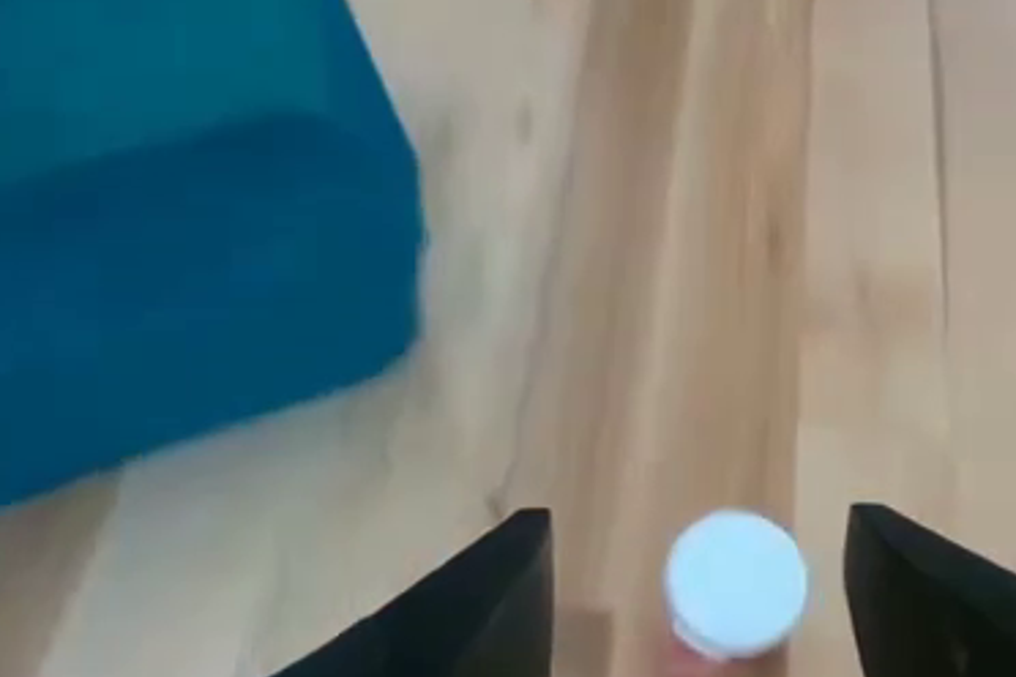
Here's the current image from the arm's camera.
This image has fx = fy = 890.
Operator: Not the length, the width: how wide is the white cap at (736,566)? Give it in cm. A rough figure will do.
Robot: approx. 3 cm
